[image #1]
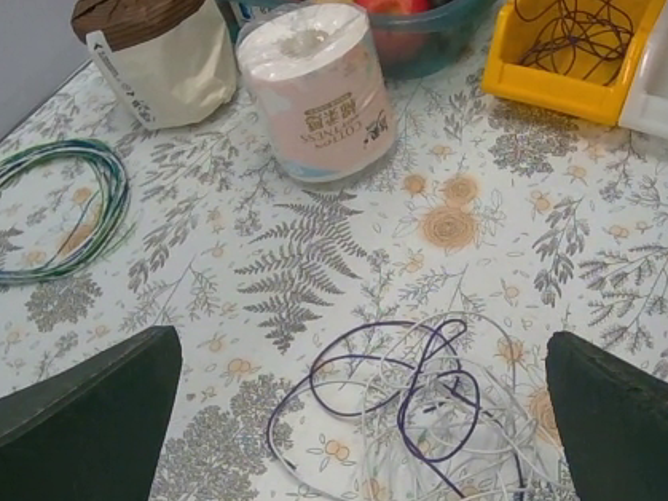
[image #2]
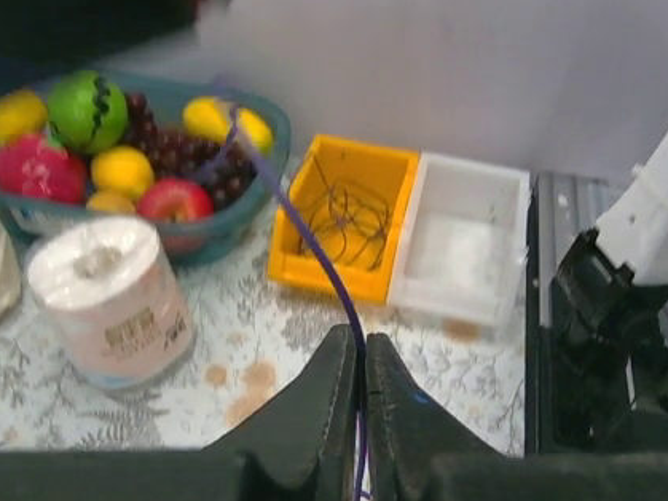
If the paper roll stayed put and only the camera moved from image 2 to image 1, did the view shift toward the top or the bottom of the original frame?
the bottom
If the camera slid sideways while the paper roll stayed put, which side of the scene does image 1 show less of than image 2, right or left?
right
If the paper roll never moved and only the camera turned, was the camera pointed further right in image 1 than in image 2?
no
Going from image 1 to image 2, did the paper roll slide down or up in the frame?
down
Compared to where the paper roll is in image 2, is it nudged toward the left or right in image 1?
right
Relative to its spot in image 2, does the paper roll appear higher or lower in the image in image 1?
higher
